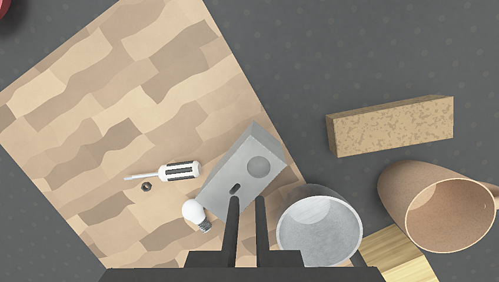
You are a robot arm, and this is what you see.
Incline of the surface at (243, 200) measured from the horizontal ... 0°
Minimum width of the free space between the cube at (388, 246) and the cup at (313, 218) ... 3.9 cm
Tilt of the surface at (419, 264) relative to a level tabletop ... 0°
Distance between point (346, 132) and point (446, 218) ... 13.3 cm
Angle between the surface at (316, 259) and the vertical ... 4°
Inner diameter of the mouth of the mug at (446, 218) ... 6.8 cm
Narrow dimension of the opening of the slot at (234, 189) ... 0.5 cm
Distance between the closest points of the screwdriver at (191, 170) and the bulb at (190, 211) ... 2.4 cm
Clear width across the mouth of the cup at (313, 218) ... 7.2 cm
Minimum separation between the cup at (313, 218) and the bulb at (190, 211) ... 7.7 cm
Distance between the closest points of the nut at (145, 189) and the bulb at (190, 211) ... 4.3 cm
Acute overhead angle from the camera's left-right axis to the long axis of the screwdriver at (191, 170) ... 9°
